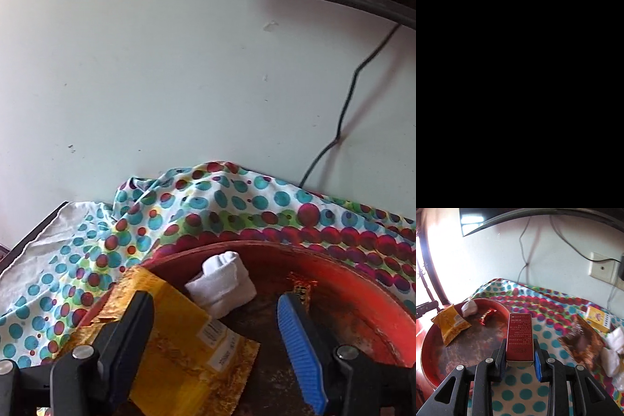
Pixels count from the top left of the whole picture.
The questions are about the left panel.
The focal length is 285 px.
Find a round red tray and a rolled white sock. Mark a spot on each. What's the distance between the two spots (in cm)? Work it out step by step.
Round red tray: pixel (373, 285), depth ≈ 26.0 cm
Rolled white sock: pixel (224, 290), depth ≈ 24.1 cm
Difference in the image plane ≈ 15.8 cm
Depth difference = 26.0 - 24.1 = 1.9 cm
Straight-line distance = √(difference in the image plane² + depth difference²) = √(15.8² + 1.9²) = 15.9 cm
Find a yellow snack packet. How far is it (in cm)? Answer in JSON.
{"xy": [183, 369], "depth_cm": 19.1}
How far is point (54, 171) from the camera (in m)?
0.594
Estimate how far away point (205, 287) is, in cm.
24.3
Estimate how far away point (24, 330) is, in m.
0.340
